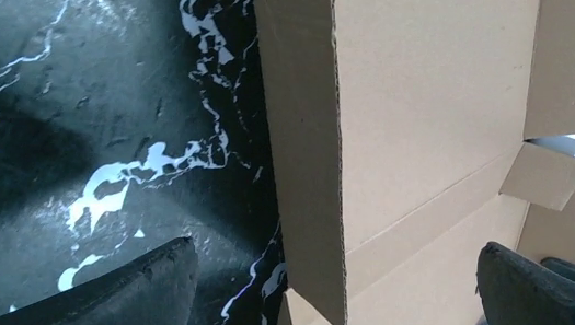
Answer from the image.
quick check: the spot at pixel (469, 66) or the spot at pixel (157, 172) closer to cam?
Answer:
The spot at pixel (157, 172)
quick q: the spot at pixel (266, 176) under 15 inches from the cam?
Answer:
Yes
Please report the distance between the lens and the spot at pixel (543, 107).
Answer:
Roughly 14.1 inches
